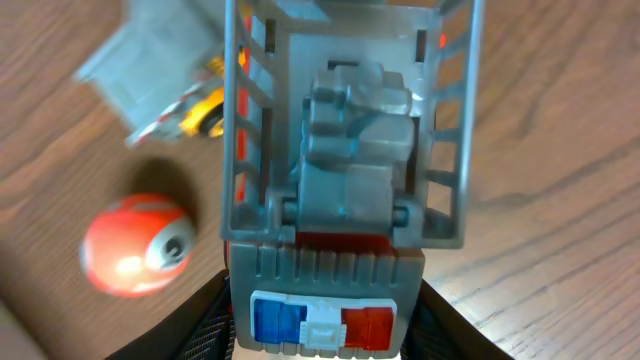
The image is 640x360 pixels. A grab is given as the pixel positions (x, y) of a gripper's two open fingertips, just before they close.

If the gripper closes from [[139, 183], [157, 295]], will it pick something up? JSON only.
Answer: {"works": true}

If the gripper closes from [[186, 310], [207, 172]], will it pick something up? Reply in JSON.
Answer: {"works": false, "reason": "slips"}

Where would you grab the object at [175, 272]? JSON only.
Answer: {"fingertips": [[130, 179], [177, 298]]}

